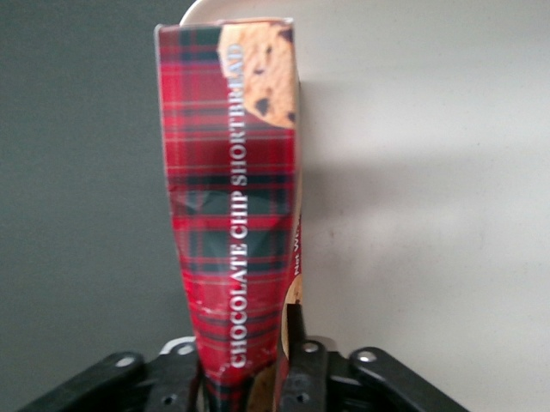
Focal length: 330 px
Need the closer of point <518, 274> and point <169, 299> to the camera.

point <518, 274>

Say which is more distant from the camera: point <194, 298> or point <174, 319>.

point <174, 319>

Is it point <204, 291> or point <143, 71> that's farther from the camera?

point <143, 71>

Distance of point <169, 299> relative to point <143, 71>, in meters? Leave out the unit.

0.126

Looking at this photo, what's the depth of point <431, 57>, in meters? Leave out the unit.

0.154

